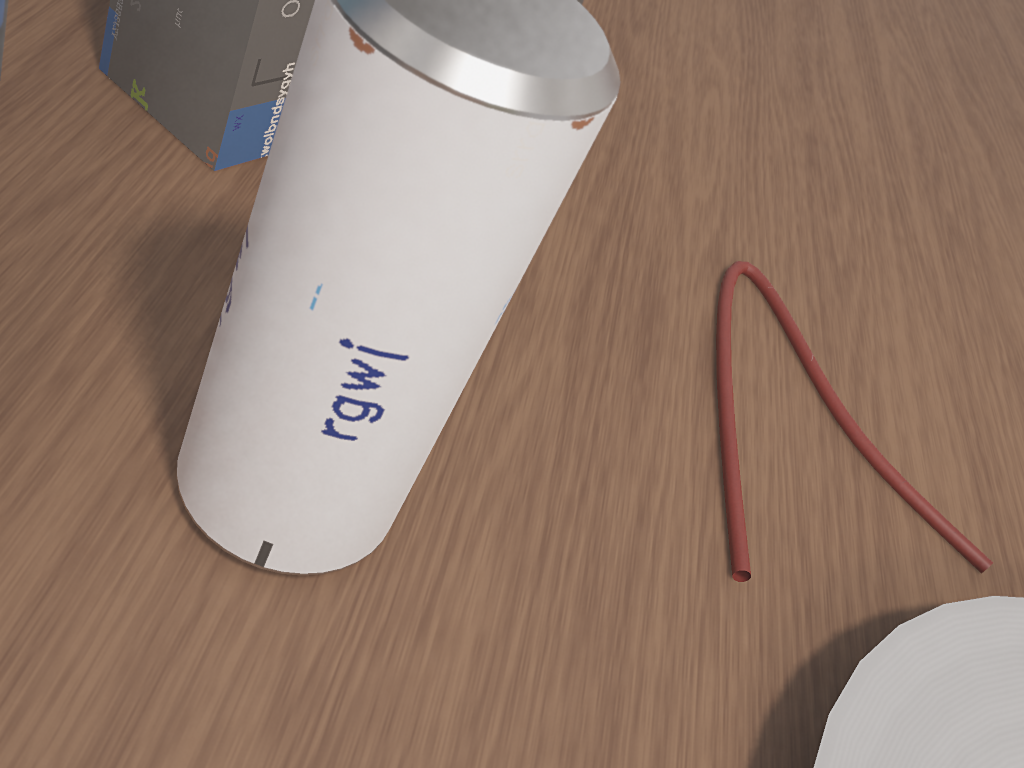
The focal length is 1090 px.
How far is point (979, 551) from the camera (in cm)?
35.4
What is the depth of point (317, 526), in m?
0.23
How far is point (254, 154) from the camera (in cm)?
35.2
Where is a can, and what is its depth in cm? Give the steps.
Position in the image: (382, 261)
Opposite edges: (246, 232), (504, 310)
Apparent size = sqrt((504 - 246)**2 + (310 - 232)**2) = 270 px
Actual size ~ 5.0 cm
Distance = focal length * actual size / apparent size = 1090 * 5.0 / 270 = 20.2 cm
